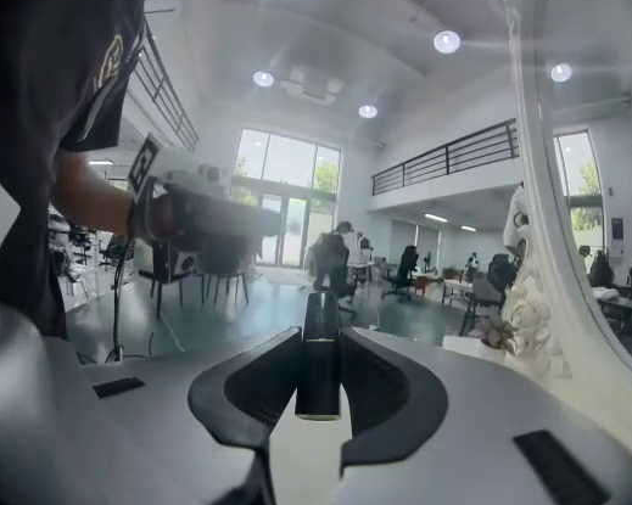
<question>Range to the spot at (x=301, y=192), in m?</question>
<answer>Approximately 8.99 meters.</answer>
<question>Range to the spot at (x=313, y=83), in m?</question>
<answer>Approximately 5.76 meters.</answer>
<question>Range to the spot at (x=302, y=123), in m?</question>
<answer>Approximately 8.05 meters.</answer>
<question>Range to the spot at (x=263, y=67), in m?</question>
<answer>Approximately 5.08 meters.</answer>
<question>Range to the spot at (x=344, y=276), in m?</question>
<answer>Approximately 3.73 meters.</answer>
